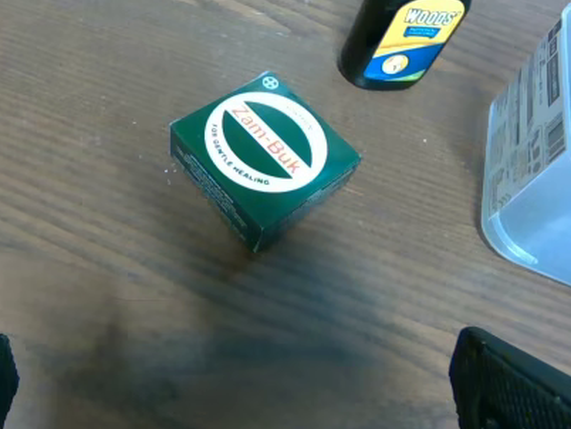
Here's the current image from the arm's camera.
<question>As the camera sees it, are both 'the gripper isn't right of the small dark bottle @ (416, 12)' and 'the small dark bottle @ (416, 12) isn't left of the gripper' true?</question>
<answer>yes</answer>
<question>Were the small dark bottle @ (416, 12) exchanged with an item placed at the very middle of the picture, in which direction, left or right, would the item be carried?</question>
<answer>right</answer>
